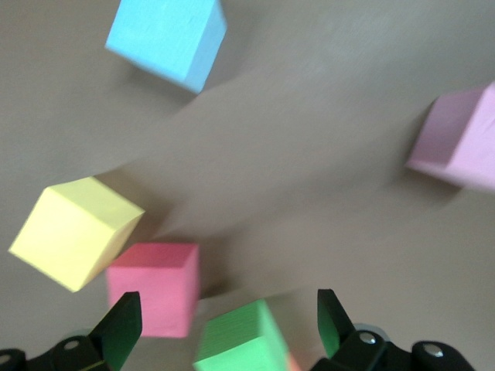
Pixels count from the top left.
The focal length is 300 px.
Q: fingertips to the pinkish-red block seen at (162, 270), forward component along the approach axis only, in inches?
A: 2.5 inches
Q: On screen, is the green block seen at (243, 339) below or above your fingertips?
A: below
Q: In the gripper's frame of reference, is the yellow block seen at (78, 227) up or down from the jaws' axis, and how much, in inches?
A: up: 0.9 inches
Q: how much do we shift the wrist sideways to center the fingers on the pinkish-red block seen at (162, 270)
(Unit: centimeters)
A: left: 5.4 centimeters
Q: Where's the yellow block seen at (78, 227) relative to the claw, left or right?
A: left
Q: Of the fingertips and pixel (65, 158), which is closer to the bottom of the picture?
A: the fingertips
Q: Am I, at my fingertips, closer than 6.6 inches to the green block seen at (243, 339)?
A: yes
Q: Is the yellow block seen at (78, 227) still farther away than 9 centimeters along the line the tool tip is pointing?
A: no
